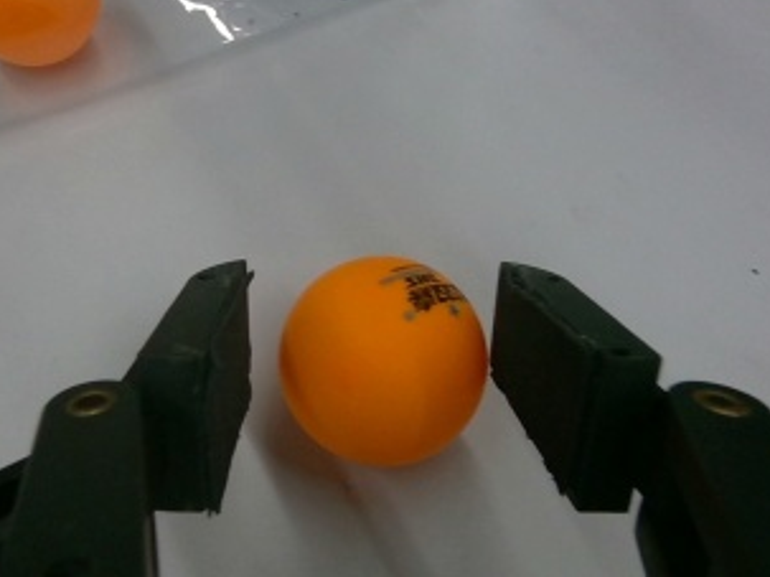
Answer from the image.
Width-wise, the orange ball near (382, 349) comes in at 3.2 cm.
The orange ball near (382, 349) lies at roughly 7.8 cm from the camera.
